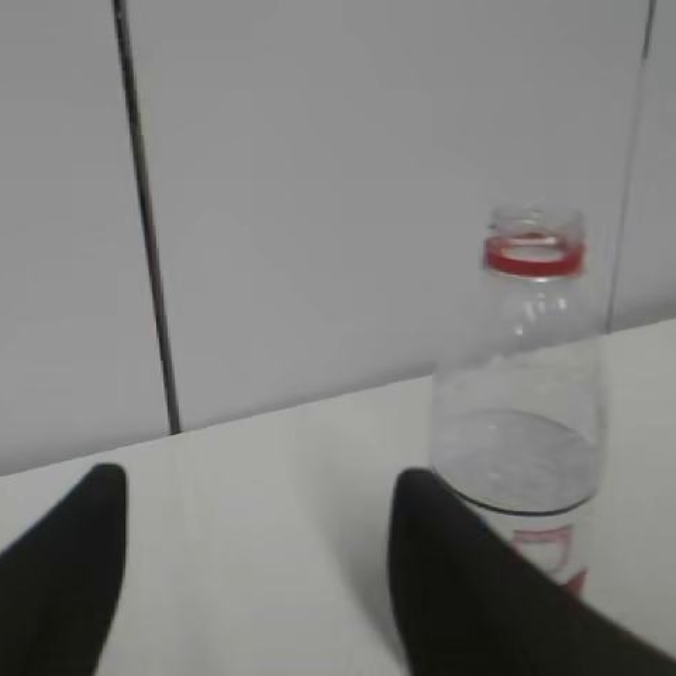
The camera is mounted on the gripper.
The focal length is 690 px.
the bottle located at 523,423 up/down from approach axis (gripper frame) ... down 4.2 cm
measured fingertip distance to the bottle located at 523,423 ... 14.4 cm
